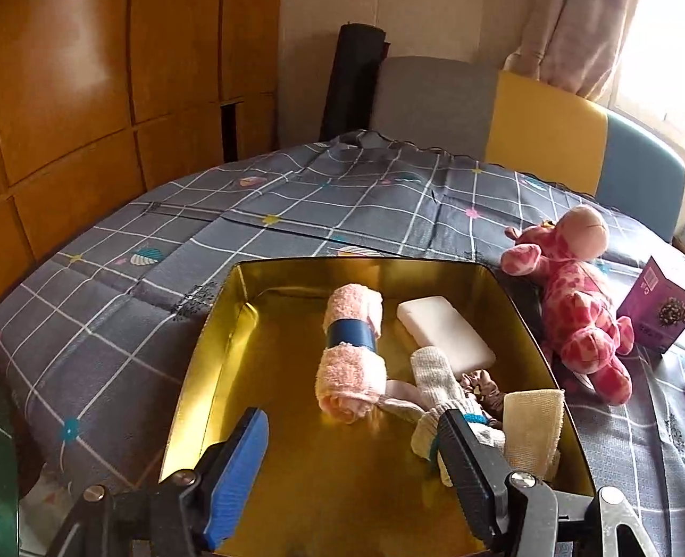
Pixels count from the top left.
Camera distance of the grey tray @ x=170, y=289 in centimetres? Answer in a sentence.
No grey tray in view, so I can't say.
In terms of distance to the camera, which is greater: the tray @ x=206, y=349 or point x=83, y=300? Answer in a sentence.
Of the tray @ x=206, y=349 and point x=83, y=300, the one with the larger depth is point x=83, y=300.
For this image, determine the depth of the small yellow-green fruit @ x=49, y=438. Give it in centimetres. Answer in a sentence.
I don't see a small yellow-green fruit.
